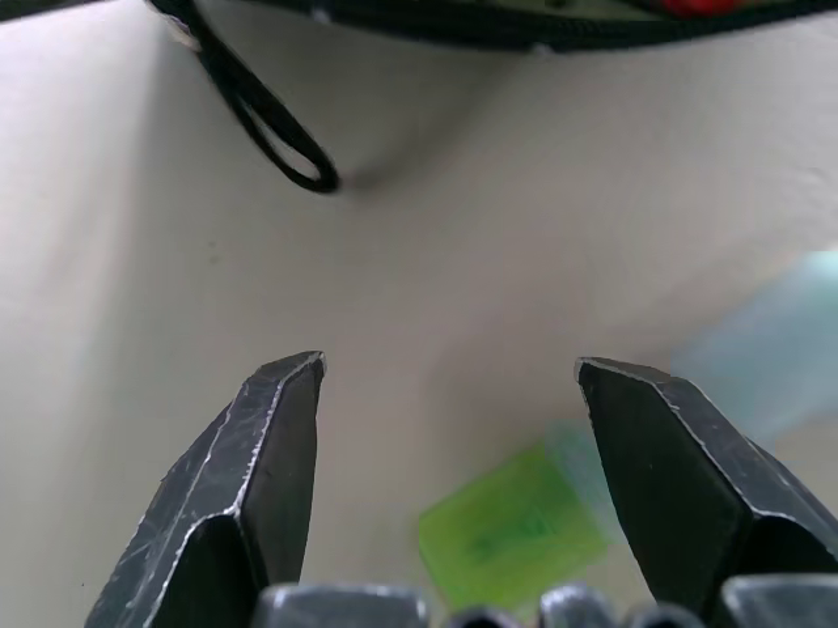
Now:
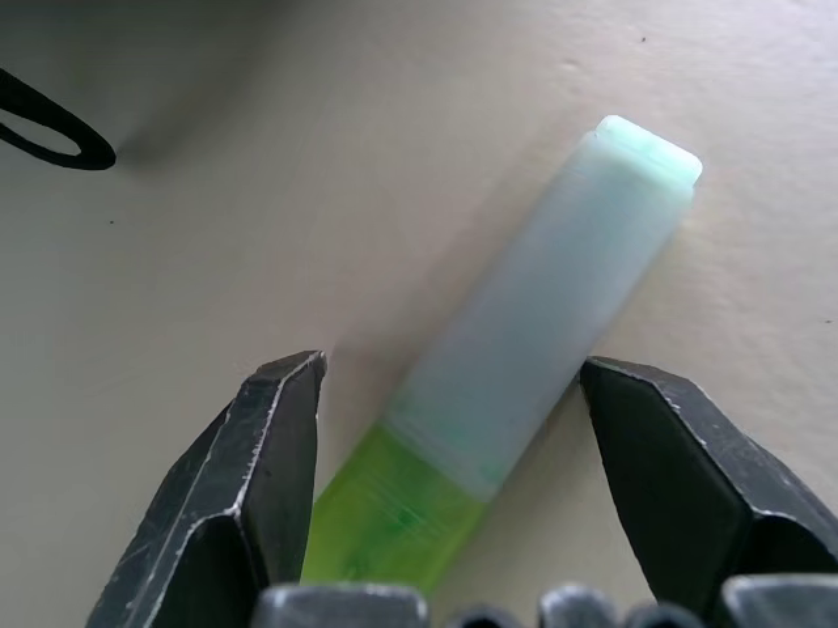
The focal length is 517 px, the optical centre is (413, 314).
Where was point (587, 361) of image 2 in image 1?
on the gripper
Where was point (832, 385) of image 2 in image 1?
out of view
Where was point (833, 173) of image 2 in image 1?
out of view
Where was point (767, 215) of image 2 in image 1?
out of view
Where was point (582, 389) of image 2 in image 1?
on the gripper
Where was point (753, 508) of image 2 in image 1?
on the gripper
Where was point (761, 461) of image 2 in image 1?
on the gripper
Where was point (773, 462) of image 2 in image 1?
on the gripper
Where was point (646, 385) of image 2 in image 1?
on the gripper
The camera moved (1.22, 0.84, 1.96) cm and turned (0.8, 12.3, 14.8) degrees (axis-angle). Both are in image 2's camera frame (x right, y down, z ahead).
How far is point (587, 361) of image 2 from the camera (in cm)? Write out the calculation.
Same point in image 1: it moves with the camera, so can't triangulate
Estimated depth ≈ 9.9 cm
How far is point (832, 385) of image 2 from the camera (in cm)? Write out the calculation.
Same point in image 1: out of view, so can't triangulate
Estimated depth ≈ 9.6 cm
